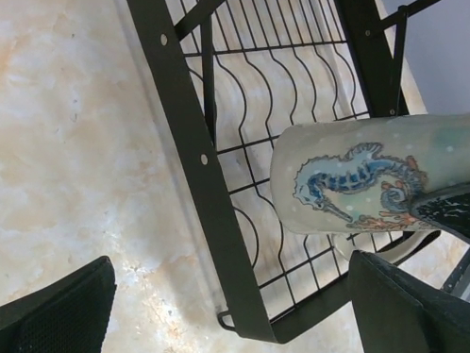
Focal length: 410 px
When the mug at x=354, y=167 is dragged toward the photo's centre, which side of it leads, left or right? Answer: left
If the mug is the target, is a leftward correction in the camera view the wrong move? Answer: yes
